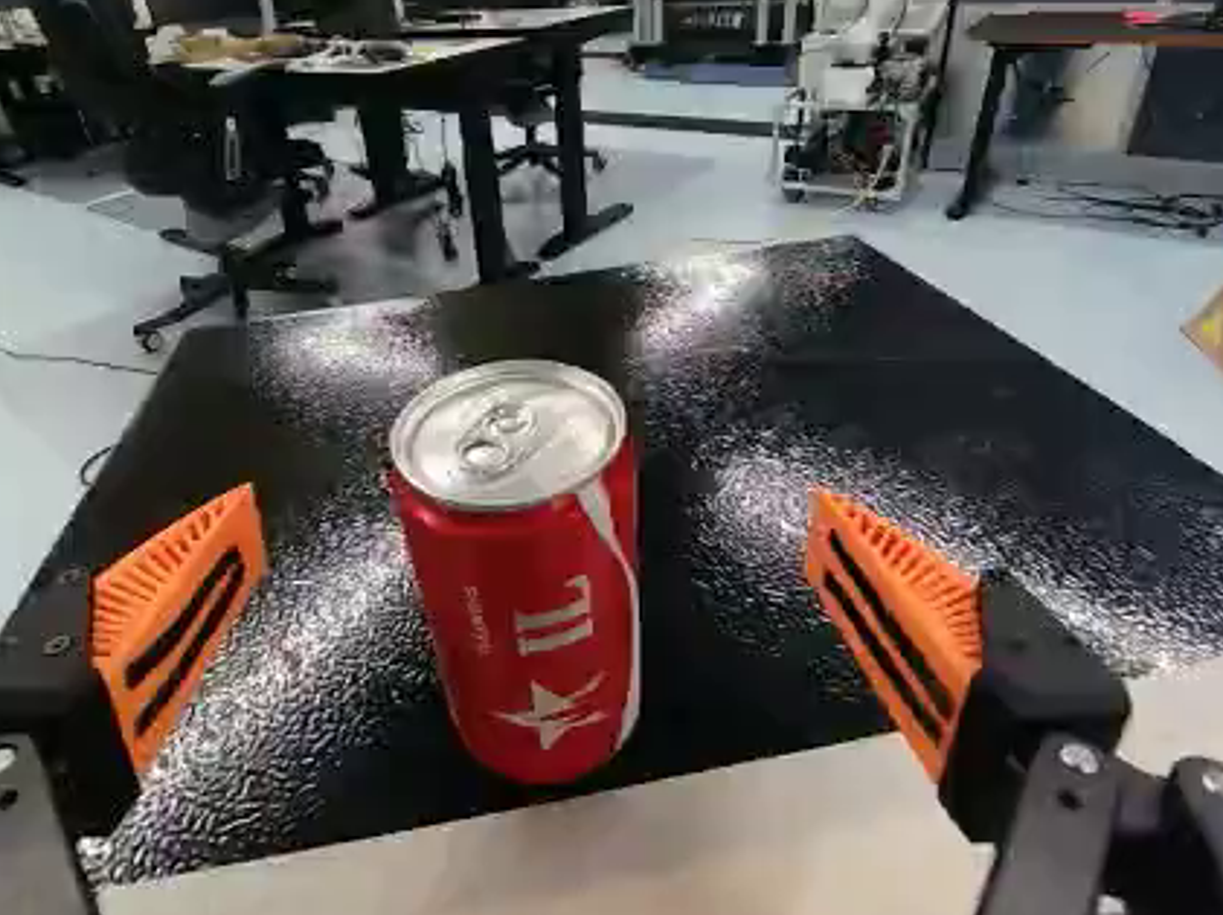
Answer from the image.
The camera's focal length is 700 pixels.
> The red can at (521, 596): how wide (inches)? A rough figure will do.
Around 2 inches
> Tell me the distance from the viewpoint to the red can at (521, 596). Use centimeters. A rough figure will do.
Around 15 centimeters
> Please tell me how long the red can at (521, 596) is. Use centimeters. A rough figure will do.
Around 11 centimeters
